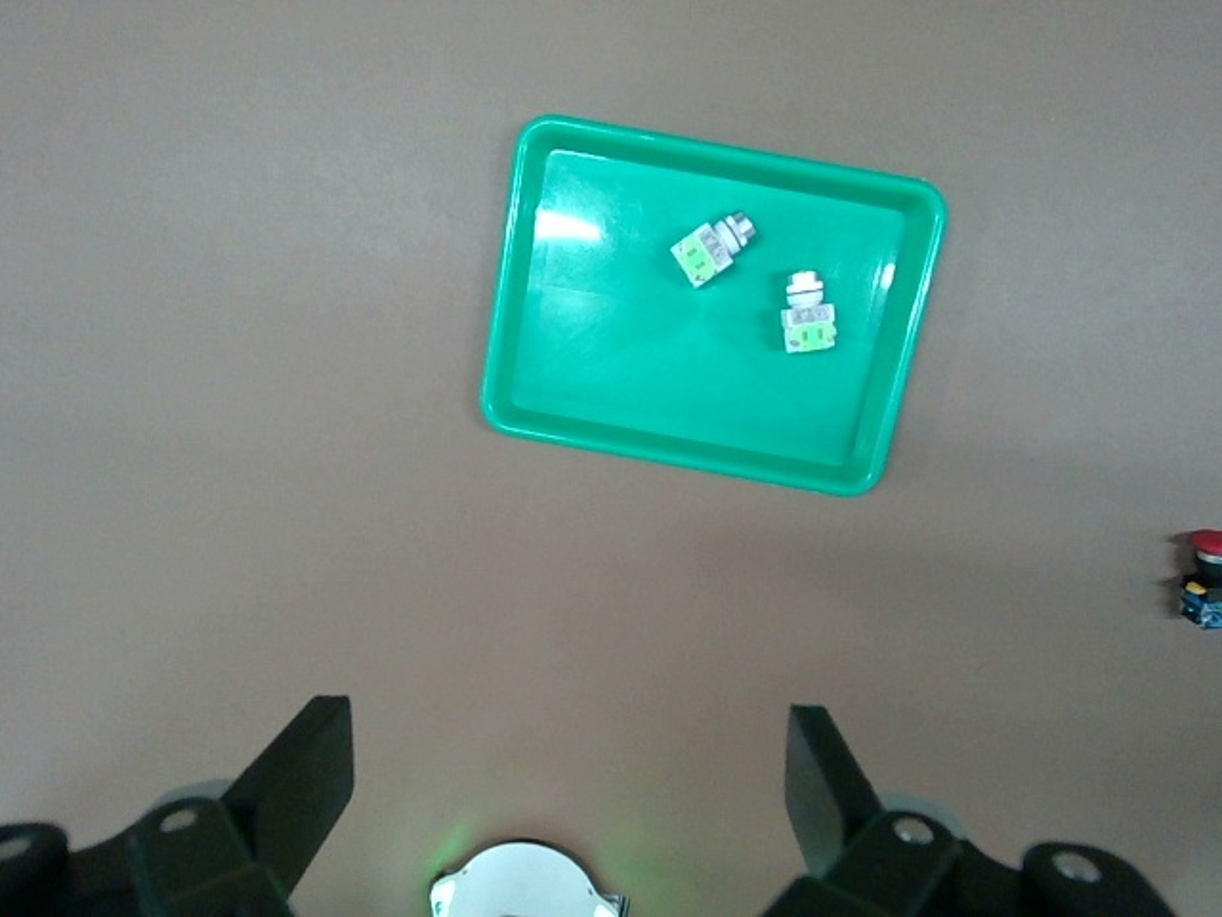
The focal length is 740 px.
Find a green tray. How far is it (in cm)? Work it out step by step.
Position in the image: (613, 365)
Edge pixels: (499, 270), (915, 344)
Size in the image = √((915 − 499)² + (344 − 270)²) = 423 px
Real size ≈ 33.5 cm
Distance = focal length × real size ÷ size in the image = 740 × 33.5 ÷ 423 = 58.6 cm
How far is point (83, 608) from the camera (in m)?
0.693
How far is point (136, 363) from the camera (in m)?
0.640
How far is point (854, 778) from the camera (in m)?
0.121
